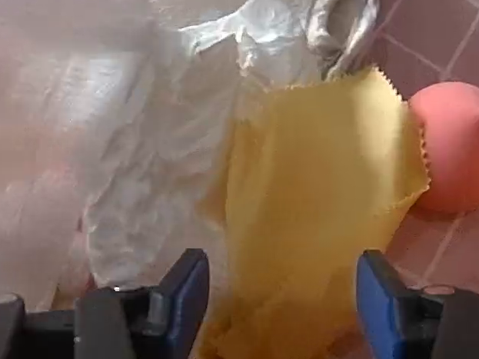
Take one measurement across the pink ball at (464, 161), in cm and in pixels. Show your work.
Actual span ≈ 5.2 cm
Edge pixels: (460, 82), (468, 213)
Span in the image = sqrt((468 - 460)^2 + (213 - 82)^2) = 131 px
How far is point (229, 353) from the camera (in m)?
0.19
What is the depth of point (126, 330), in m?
0.08
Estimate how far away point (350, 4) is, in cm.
24.0
